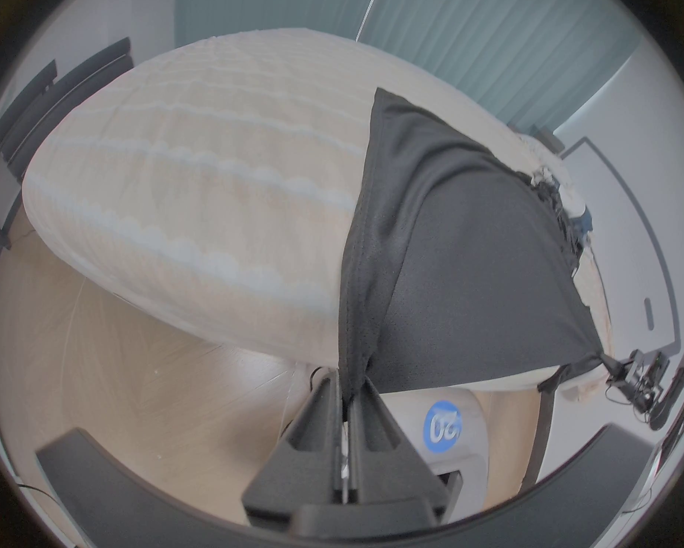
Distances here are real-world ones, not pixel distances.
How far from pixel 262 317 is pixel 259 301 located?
1.1 centimetres

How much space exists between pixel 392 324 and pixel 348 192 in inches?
4.17

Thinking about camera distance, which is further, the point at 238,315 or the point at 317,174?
the point at 317,174

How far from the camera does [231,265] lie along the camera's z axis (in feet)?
0.345

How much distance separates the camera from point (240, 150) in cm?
13.4

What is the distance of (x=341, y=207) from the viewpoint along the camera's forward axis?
0.137 m

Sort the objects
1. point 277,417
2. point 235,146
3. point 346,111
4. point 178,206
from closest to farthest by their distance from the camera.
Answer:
1. point 178,206
2. point 235,146
3. point 346,111
4. point 277,417

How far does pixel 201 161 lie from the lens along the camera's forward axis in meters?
0.119

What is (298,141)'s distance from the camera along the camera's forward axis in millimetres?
155

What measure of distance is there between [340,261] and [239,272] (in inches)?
2.50

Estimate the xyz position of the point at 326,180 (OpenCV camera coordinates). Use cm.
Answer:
(-1.3, -7.4, 14.4)

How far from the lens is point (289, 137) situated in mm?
155

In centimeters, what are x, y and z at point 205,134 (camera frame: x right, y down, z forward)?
(-12.7, -13.0, 13.0)

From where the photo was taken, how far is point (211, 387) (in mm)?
370

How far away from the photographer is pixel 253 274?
4.25 inches

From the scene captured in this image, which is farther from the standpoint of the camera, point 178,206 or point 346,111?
point 346,111

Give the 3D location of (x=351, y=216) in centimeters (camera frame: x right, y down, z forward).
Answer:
(0.7, -4.2, 13.8)

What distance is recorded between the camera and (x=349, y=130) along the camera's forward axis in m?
0.185

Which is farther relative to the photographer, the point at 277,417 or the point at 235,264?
the point at 277,417

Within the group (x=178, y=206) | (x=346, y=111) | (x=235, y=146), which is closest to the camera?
(x=178, y=206)

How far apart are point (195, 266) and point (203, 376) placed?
46.5 centimetres

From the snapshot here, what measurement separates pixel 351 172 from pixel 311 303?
0.381 ft

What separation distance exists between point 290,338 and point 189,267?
0.081 metres
